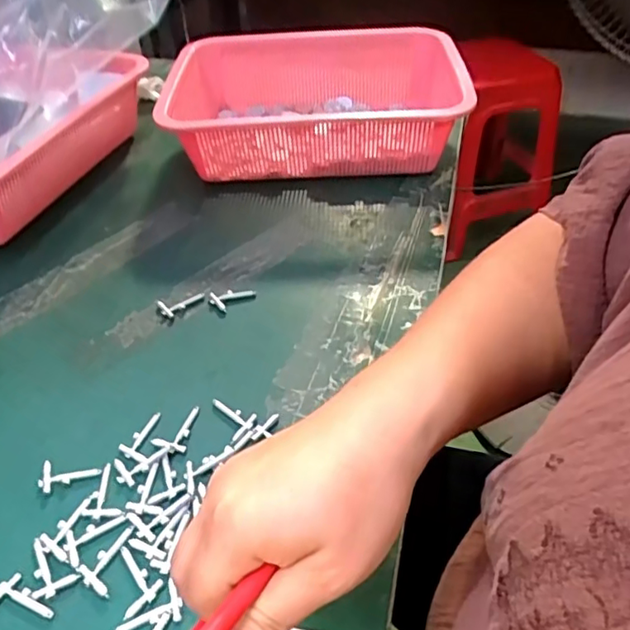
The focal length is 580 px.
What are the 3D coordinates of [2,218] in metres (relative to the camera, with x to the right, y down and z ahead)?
(-0.272, -0.084, 0.504)

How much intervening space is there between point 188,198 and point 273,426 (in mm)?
285

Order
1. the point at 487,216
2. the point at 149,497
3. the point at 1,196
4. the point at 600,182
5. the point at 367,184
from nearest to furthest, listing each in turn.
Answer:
1. the point at 600,182
2. the point at 149,497
3. the point at 1,196
4. the point at 367,184
5. the point at 487,216

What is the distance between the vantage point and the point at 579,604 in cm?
17.3

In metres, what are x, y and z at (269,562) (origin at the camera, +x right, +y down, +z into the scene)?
(-0.016, 0.089, 0.209)

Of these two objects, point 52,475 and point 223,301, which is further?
point 223,301

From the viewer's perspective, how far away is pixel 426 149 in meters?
0.55

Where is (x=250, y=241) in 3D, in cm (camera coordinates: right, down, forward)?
(-5.8, -6.5, 51.9)

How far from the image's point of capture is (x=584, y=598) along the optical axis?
173 millimetres

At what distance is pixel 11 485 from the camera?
0.36m

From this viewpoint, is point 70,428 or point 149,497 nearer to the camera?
point 149,497

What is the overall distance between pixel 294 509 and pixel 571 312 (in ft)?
0.58

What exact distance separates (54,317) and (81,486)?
0.17 metres

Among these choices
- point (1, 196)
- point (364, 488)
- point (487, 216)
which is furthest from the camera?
point (487, 216)

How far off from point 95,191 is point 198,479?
36.4 cm

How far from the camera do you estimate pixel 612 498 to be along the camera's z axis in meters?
0.18

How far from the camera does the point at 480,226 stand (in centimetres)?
158.8

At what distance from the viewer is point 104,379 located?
1.370 ft

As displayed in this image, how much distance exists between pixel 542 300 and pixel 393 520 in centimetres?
14.5

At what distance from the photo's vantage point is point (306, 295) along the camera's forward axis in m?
0.47

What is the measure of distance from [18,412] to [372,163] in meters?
0.37

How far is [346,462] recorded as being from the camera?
0.703 ft
